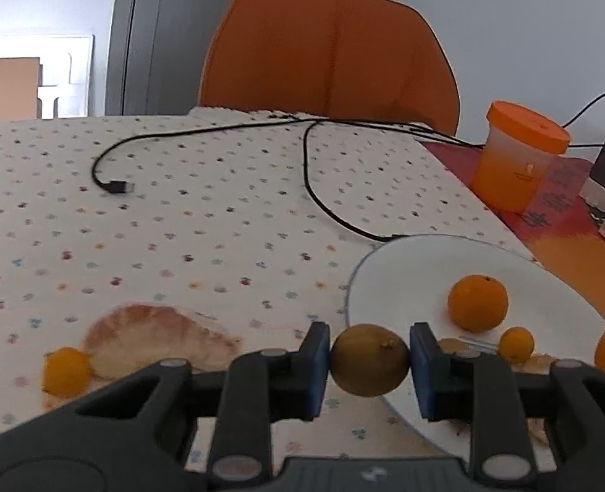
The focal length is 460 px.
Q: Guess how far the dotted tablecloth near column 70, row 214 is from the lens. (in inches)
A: about 12.8 in
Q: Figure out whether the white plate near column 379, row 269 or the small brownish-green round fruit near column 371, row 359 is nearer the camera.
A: the small brownish-green round fruit
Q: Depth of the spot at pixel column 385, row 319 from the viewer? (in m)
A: about 0.277 m
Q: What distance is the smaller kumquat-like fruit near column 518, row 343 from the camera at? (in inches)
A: about 10.6 in
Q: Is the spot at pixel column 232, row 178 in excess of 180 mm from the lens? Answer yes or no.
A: yes
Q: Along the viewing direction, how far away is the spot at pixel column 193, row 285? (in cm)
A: about 29.6 cm
